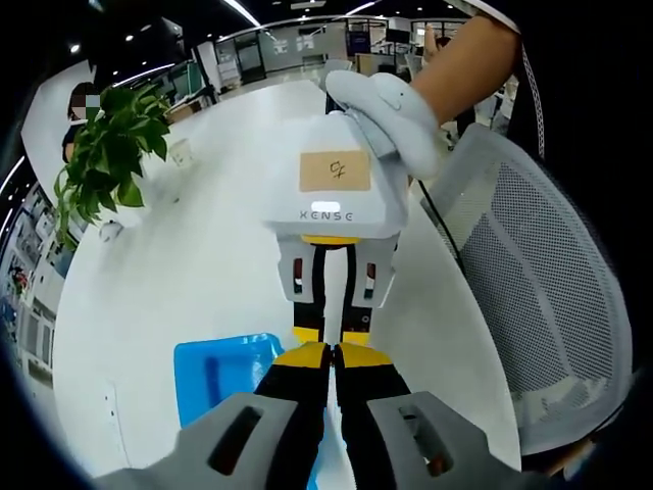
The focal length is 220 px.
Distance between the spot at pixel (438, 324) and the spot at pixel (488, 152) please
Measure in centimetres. 23.1
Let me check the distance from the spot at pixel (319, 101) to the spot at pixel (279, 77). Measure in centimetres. 528.4
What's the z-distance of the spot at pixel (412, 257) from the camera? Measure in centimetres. 26.5
